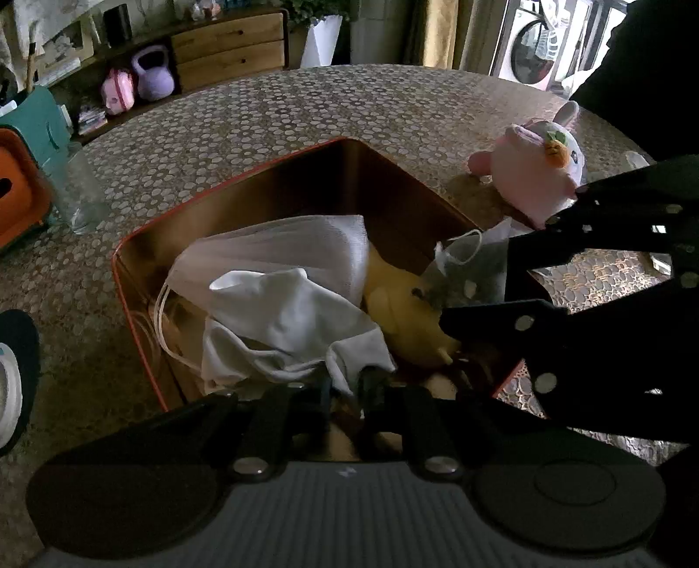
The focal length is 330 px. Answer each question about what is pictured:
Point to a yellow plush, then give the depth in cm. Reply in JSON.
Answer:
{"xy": [402, 306], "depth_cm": 16.4}

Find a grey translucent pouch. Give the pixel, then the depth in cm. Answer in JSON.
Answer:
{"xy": [472, 271], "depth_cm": 14.2}

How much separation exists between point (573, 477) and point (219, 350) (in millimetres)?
137

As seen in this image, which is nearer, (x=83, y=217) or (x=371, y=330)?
(x=371, y=330)

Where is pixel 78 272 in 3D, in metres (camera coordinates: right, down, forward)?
(-0.233, -0.016, 0.214)

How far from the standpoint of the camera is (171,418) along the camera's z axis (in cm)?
7.1

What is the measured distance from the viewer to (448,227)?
18.6 cm

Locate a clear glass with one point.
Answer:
[83,197]

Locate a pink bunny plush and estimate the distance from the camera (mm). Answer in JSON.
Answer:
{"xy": [537, 171], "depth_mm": 219}

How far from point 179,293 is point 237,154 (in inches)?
7.32

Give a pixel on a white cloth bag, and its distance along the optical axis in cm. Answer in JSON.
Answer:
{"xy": [279, 315], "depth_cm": 13.7}

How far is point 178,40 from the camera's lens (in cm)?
89.8

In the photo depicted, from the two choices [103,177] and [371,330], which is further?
[103,177]

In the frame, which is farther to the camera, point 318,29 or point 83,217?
point 318,29

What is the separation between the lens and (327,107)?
36.8cm

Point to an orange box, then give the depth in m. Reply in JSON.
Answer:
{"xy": [244, 175], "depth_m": 0.189}

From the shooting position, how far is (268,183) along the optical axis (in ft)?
0.67

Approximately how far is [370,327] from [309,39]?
156.5cm

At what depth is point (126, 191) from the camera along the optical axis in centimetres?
27.1

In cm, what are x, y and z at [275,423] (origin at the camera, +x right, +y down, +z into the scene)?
(-1.8, 3.3, 7.5)

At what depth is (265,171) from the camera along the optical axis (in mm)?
194

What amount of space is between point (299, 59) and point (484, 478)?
1.71 meters

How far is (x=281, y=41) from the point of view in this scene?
3.711 ft
